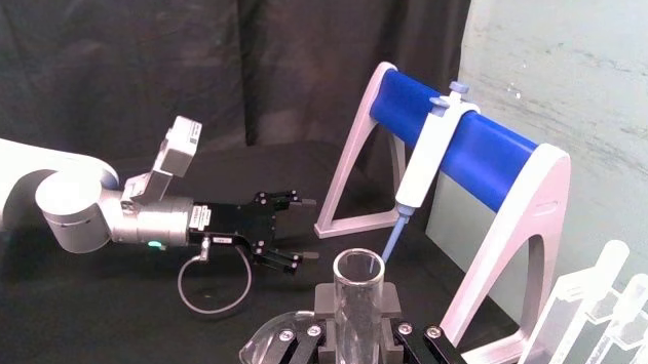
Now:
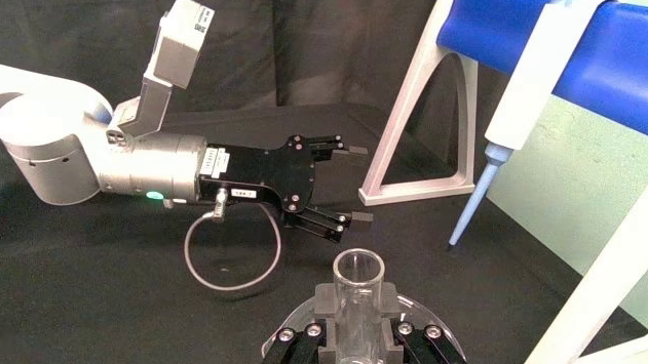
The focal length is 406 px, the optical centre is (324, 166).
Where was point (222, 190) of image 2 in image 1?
[206, 238]
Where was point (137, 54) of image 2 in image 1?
[124, 107]
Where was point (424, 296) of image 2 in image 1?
hidden
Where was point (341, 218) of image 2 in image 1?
[295, 257]
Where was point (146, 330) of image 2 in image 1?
[149, 346]
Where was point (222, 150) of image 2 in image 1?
[205, 207]
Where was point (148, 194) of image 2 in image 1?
[149, 243]
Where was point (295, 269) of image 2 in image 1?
[263, 294]
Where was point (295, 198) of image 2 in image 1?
[261, 243]
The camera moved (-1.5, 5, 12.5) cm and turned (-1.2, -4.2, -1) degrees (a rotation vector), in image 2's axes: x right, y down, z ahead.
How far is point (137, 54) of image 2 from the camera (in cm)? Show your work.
Match in image 1: (124, 107)
Lens distortion: small
Without the rotation = (124, 107) rotated by (1.2, 4.2, 1) degrees = (160, 97)
Shift in y = 97 - 54 = 43 px
Pixels from centre = 97 - 166 = -69 px
Depth = (focal length * move down - pixels from centre * move ahead) / shift = (406 * 5 - (-69) * 12.5) / 43 = (2030 - (-862.5)) / 43 = 2892.5 / 43 = 67.3 cm
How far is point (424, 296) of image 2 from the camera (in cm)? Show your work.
Match in image 1: hidden, so can't triangulate
Depth ~ 39.1 cm
